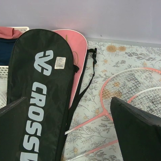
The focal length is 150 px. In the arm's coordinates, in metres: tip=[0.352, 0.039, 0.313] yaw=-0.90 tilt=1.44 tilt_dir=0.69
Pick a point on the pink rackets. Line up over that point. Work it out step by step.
Pink rackets: pixel (144, 87)
Where the gripper would land: (85, 146)
Gap right in the image ≈ 0.200 m
Gap up in the image ≈ 0.173 m
Image right, in the arm's axes = (cos(yaw), sin(yaw)) = (cos(-0.90), sin(-0.90)) = (0.622, -0.783)
Image up, in the arm's axes = (-sin(yaw), cos(yaw)) = (0.783, 0.622)
Move = gap right * image right + gap up * image up = 0.200 * (0.622, -0.783) + 0.173 * (0.783, 0.622) = (0.260, -0.049) m
New position = tip + move = (0.352, 0.039) + (0.260, -0.049) = (0.612, -0.010) m
Distance to move = sqrt(0.260^2 + (-0.049)^2) = 0.265 m
Lined up before moving (within 0.02 m)? 0.265 >= 0.02, so no
